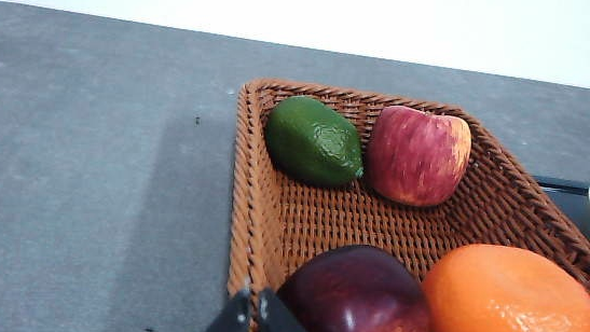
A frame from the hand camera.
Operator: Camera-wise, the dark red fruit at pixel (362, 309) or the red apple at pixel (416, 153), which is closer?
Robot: dark red fruit
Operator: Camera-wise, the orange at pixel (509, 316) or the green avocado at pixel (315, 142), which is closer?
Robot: orange
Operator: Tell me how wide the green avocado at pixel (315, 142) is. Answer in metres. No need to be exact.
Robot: 0.06
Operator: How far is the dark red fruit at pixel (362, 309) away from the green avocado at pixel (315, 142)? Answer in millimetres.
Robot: 169
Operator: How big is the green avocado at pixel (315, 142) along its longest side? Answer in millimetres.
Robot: 83
